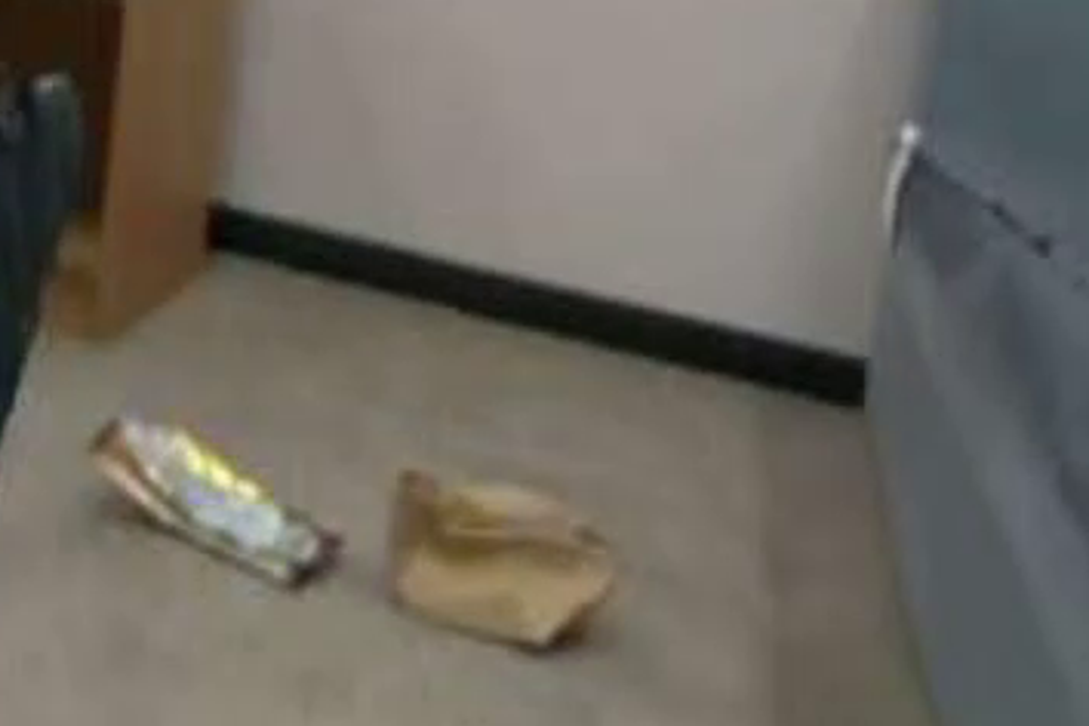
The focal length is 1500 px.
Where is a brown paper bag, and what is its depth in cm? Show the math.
Pixel: (502, 561)
Edges: (390, 533), (611, 588)
Size in the image = sqrt((611 - 390)^2 + (588 - 533)^2) = 228 px
Actual size: about 17.6 cm
Distance from the camera = focal length * actual size / size in the image = 1500 * 17.6 / 228 = 115.8 cm
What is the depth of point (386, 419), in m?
1.51
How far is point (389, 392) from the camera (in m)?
1.59
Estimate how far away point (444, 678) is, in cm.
108.1
